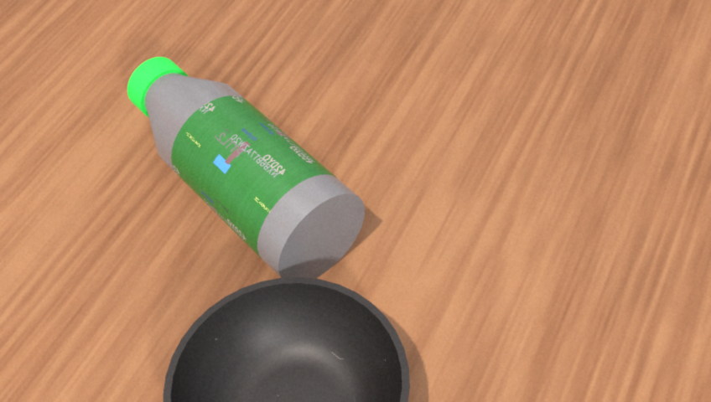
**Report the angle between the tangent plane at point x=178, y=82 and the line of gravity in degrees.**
Approx. 66 deg.

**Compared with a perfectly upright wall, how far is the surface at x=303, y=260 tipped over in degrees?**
Approx. 0 deg.

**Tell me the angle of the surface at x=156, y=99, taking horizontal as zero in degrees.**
Approx. 43 deg.

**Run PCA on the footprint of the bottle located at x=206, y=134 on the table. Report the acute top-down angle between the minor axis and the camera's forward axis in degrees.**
Approx. 49 deg.

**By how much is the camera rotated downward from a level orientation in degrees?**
Approx. 52 deg.

